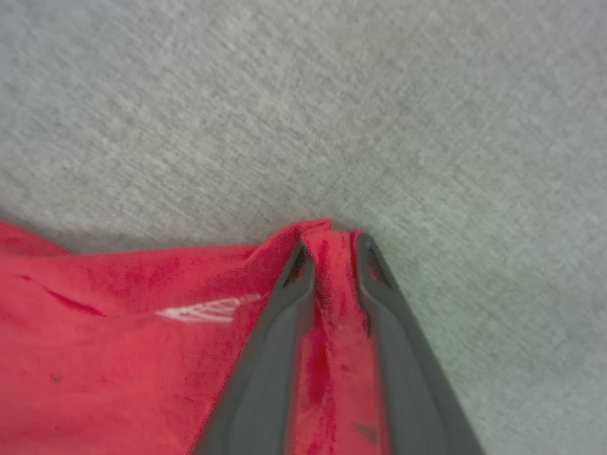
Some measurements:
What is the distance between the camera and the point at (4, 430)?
102 mm
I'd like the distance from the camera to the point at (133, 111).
84 mm
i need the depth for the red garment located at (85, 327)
95 mm
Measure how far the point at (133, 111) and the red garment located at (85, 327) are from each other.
64 mm
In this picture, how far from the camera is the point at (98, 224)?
91 mm
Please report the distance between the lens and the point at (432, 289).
97 mm
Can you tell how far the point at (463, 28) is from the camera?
80 mm
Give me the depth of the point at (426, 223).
92 mm
